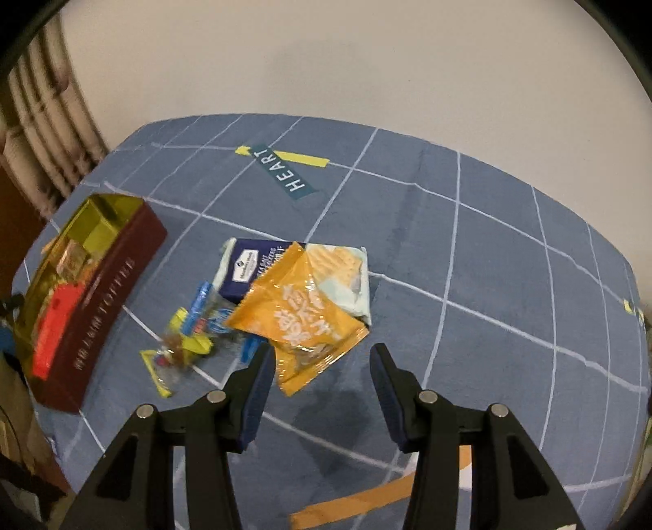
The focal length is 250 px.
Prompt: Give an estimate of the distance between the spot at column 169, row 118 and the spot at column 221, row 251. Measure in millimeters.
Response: 537mm

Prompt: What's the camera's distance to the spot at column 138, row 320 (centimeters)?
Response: 17.8cm

